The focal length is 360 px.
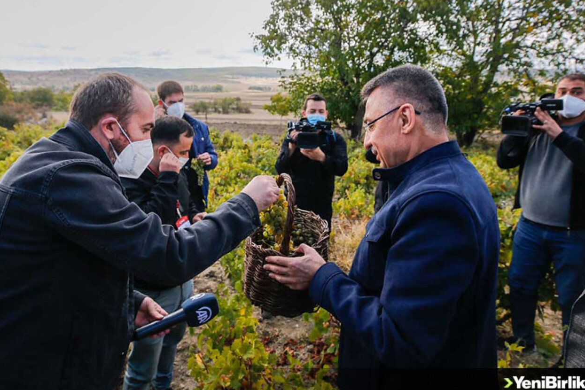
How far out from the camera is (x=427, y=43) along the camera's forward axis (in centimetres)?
1466

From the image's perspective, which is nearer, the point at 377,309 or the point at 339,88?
the point at 377,309

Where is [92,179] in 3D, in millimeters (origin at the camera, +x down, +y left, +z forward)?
(-61, 805, 1447)

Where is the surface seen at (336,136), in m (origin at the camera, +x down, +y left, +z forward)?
(-0.73, -0.54, 4.48)

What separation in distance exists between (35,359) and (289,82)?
1680 centimetres

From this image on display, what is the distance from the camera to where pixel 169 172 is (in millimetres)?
2542

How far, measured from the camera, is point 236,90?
79.4 meters

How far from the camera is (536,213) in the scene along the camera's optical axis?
3.40 metres

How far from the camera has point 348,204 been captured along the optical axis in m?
6.50

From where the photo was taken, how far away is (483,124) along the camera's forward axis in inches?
581

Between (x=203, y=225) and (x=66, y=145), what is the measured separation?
26.8 inches

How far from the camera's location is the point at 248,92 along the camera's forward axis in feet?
244

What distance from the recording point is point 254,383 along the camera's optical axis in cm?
268

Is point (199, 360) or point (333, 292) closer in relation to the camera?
point (333, 292)

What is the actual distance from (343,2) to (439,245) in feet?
50.3

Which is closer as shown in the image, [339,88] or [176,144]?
[176,144]

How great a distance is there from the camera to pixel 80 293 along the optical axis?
59.0 inches

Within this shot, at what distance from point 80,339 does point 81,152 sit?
0.79 m

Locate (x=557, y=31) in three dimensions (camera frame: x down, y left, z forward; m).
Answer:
(-5.92, -9.56, 13.02)

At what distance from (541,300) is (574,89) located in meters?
2.13

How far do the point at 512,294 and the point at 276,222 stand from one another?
109 inches

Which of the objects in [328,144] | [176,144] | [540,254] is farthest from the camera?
[328,144]

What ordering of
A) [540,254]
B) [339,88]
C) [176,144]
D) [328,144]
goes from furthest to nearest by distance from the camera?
[339,88] > [328,144] > [540,254] > [176,144]
